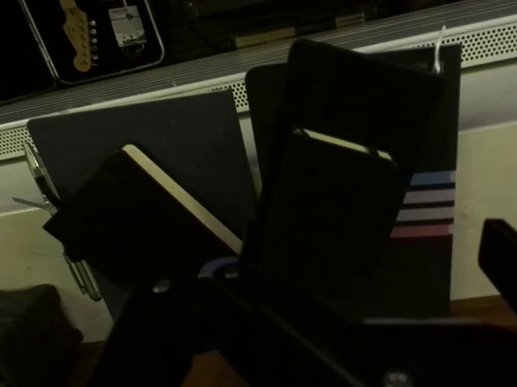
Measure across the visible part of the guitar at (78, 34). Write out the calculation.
Physical span ≈ 8.6 cm
Edge pixels: (67, 36), (95, 33)
Span in the image = √((95 − 67)² + (36 − 33)²) = 28 px
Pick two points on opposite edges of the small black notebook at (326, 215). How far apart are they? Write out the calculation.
Physical span ≈ 8.2 cm
Edge pixels: (270, 199), (389, 235)
Span in the image = √((389 − 270)² + (235 − 199)²) = 124 px
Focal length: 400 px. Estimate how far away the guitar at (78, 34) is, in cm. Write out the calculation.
Depth = focal length × physical span ÷ span in the image = 400 × 8.6 ÷ 28 = 122.9 cm
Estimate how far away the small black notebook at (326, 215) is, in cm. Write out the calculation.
Depth = focal length × physical span ÷ span in the image = 400 × 8.2 ÷ 124 = 26.5 cm
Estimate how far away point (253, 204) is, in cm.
28.7
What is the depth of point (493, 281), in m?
0.152
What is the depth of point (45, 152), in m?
0.273
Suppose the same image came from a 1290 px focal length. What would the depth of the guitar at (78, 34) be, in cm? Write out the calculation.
Depth = focal length × physical span ÷ span in the image = 1290 × 8.6 ÷ 28 = 396.2 cm
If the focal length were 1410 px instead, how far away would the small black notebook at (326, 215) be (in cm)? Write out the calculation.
Depth = focal length × physical span ÷ span in the image = 1410 × 8.2 ÷ 124 = 93.2 cm
